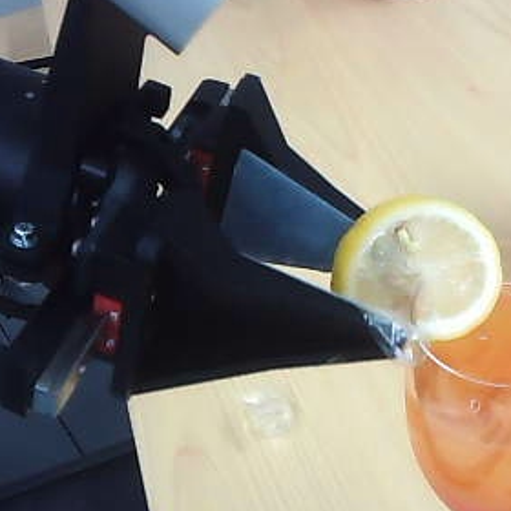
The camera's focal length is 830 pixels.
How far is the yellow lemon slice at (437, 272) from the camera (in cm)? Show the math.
Physical size ~ 4.9 cm
Edge pixels: (355, 223), (494, 307)
Apparent size = sqrt((494 - 355)**2 + (307 - 223)**2) = 162 px
Distance = focal length * physical size / apparent size = 830 * 4.9 / 162 = 25.1 cm
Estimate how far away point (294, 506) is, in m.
0.451
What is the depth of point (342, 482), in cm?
45.7
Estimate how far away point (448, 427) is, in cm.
24.8
